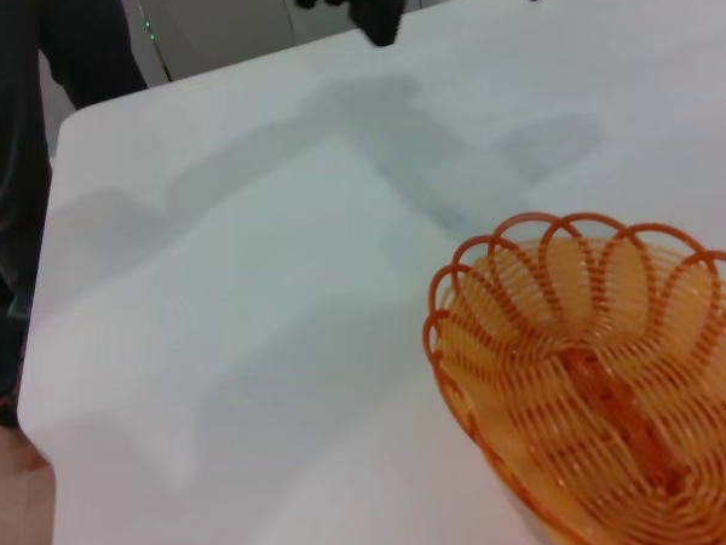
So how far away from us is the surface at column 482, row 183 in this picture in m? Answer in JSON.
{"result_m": 0.483}

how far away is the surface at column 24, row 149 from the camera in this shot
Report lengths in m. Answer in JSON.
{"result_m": 1.260}

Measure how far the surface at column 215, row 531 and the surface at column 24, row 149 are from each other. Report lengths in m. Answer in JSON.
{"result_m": 1.119}

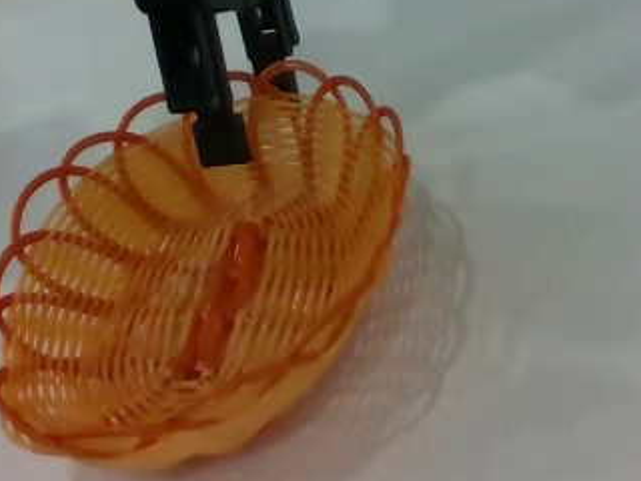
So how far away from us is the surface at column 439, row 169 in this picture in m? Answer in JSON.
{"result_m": 0.495}

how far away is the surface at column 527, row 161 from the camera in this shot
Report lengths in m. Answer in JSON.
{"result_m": 0.487}

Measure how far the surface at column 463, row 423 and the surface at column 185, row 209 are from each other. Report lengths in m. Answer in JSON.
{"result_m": 0.146}

